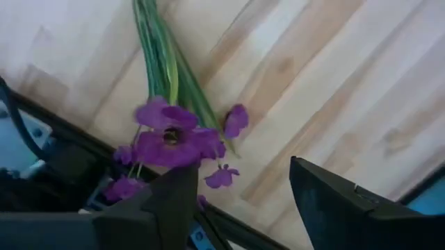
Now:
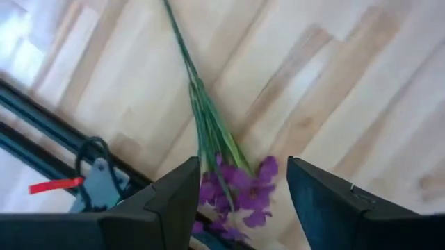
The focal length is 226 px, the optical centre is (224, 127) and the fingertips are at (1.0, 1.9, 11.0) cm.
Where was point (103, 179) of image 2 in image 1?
[5, 130]
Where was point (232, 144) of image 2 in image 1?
[195, 91]
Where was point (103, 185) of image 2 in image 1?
[6, 138]
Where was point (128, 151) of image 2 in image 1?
[47, 92]
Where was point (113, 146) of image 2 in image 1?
[23, 84]
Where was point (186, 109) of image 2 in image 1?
[130, 40]
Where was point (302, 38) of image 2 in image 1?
out of view
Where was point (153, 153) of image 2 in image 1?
[86, 97]
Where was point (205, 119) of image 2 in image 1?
[156, 50]
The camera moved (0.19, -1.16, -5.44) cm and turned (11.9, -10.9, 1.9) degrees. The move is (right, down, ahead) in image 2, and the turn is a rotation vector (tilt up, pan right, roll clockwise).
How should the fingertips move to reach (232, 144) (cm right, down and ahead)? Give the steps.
Same point in image 1: (195, 91)
Lens distortion: small
Without the rotation = (195, 91) rotated by (-11.9, 10.9, -1.9) degrees = (238, 139)
Parallax in x = 238 - 232 = 6 px, too small to triangulate
Depth ~ 27.2 cm
Right of the camera = (x - centre x) * depth / focal length = (232 - 224) * 27.2 / 226 = 1.0 cm
Down from the camera = (y - centre y) * depth / focal length = (144 - 127) * 27.2 / 226 = 2.0 cm
Offset = (right, down, depth) - fingertips = (1.0, 2.0, 27.2) - (1.0, 1.9, 11.0) = (0.0, 0.1, 16.2) cm
If I closed now, would that point be between the fingertips? no
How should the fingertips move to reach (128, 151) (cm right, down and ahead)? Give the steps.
Same point in image 1: (47, 92)
Lens distortion: small
Without the rotation = (47, 92) rotated by (-11.9, 10.9, -1.9) degrees = (109, 145)
Parallax in x = 109 - 128 = -19 px
Pixels from centre = 109 - 224 = -115 px
Depth = (focal length * move right - pixels from centre * move ahead) / parallax = (226 * 0.19 - (-115) * (-5.44)) / (-19) = (42.94 - 625.6) / (-19) = -582.66 / (-19) = 30.7 cm
Right of the camera ~ -13.2 cm
Down from the camera ~ 3.3 cm
Offset = (right, down, depth) - fingertips = (-13.2, 3.3, 30.7) - (1.0, 1.9, 11.0) = (-14.2, 1.4, 19.7) cm
If I closed now, would that point be between the fingertips? no
